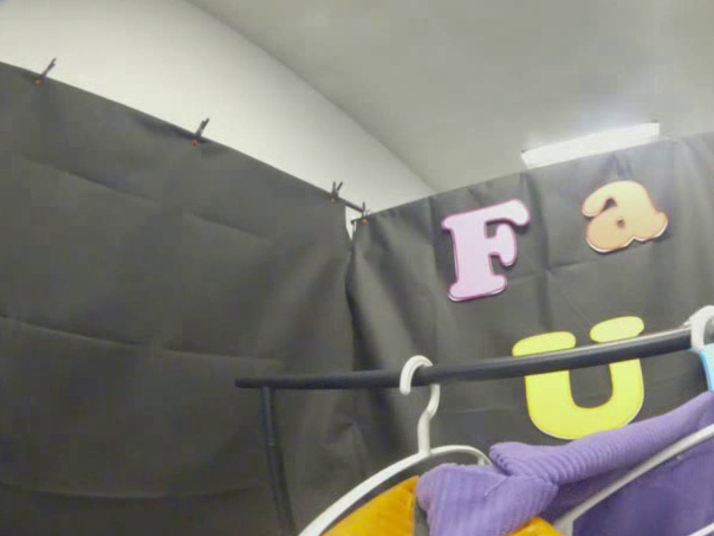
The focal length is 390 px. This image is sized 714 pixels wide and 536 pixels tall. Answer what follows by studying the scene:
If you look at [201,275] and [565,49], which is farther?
[565,49]

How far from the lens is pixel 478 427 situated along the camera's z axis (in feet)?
2.618

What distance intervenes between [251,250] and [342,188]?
0.645m

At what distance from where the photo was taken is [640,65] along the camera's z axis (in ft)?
4.904

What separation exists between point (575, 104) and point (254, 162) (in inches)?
82.64

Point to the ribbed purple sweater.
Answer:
[689,488]

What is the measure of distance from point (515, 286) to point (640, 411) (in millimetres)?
487

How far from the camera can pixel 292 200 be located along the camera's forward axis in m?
1.347

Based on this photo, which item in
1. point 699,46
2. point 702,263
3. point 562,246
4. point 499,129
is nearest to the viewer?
point 702,263

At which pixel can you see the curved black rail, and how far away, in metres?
(617, 352), 0.200 metres

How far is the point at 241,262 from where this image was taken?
108.3 centimetres

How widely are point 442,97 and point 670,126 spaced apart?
1.676m

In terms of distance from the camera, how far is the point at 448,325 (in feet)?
3.341

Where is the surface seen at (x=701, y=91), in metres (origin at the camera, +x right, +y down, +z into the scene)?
(2.125, -1.363, 1.400)

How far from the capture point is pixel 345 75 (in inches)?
87.36

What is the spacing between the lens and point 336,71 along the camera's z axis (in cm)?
219.7

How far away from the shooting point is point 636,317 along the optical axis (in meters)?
0.663

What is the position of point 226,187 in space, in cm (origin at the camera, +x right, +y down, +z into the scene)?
(-42.9, -29.0, 115.0)

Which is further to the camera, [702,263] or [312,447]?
[312,447]
